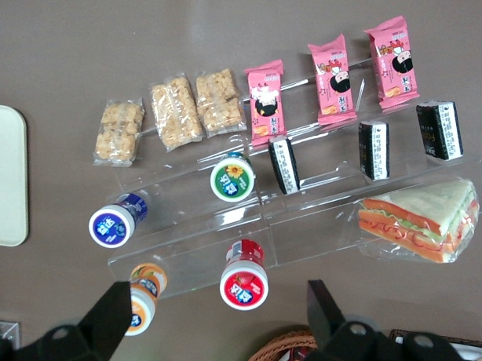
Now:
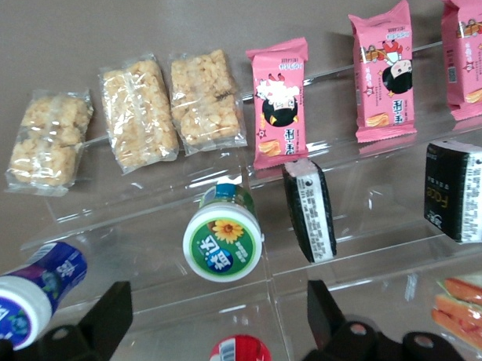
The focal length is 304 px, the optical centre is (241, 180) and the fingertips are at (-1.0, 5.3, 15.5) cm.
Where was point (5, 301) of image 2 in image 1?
[113, 216]
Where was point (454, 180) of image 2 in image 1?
[367, 141]
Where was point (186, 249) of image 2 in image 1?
[212, 182]
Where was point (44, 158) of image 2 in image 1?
[117, 142]
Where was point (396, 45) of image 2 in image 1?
[337, 63]
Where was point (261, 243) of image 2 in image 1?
[253, 179]
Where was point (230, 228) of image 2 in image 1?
[236, 169]
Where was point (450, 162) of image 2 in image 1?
[365, 131]
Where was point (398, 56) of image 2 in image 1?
[339, 69]
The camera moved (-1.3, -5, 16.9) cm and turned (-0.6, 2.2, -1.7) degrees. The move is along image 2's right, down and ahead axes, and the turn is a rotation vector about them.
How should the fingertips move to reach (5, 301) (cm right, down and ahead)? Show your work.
Match in image 1: (113, 216)
Lens distortion: small
Without the rotation = (113, 216) rotated by (0.6, -2.2, 1.7) degrees = (98, 209)
Disparity in x = 98 − 5 = 93 px
Pixels from centre = 98 − 241 = -143 px
Depth = (focal length × move right − pixels from centre × move ahead) / disparity = (304 × (-1.3) − (-143) × 16.9) / 93 = (-395.2 − (-2416.7)) / 93 = 2021.5 / 93 = 21.7 cm
Right of the camera ≈ -17.0 cm
Down from the camera ≈ 8.8 cm
Offset = (right, down, depth) − fingertips = (-17.0, 8.8, 21.7) − (-1.0, 5.3, 15.5) = (-16.0, 3.5, 6.2) cm
Would closing now pinch that exact spot? no
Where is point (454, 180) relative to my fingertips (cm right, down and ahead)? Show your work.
Match in image 1: (367, 141)
Lens distortion: small
Without the rotation = (367, 141) rotated by (0.6, -2.2, 1.7) degrees = (355, 142)
Disparity in x = 355 − 454 = -99 px
Pixels from centre = 355 − 241 = 114 px
Depth = (focal length × move right − pixels from centre × move ahead) / disparity = (304 × (-1.3) − 114 × 16.9) / (-99) = (-395.2 − 1926.6) / (-99) = -2321.8 / (-99) = 23.5 cm
Right of the camera ≈ 16.8 cm
Down from the camera ≈ 0.0 cm
Offset = (right, down, depth) − fingertips = (16.8, 0.0, 23.5) − (-1.0, 5.3, 15.5) = (17.8, -5.3, 8.0) cm
Would closing now pinch that exact spot? no
